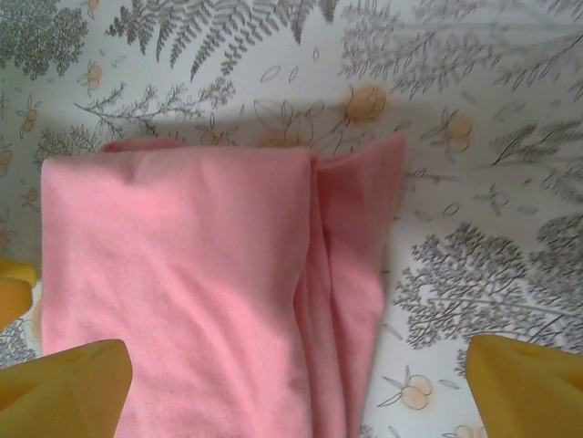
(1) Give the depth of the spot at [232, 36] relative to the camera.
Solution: Approx. 20.3 cm
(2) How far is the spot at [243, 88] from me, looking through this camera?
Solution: Approx. 19.7 cm
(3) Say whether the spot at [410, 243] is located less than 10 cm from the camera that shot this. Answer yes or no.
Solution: No
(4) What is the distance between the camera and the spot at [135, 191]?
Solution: Approx. 15.5 cm
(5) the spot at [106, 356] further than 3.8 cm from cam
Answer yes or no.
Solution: Yes
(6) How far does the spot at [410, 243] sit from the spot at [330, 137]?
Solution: Approx. 6.5 cm
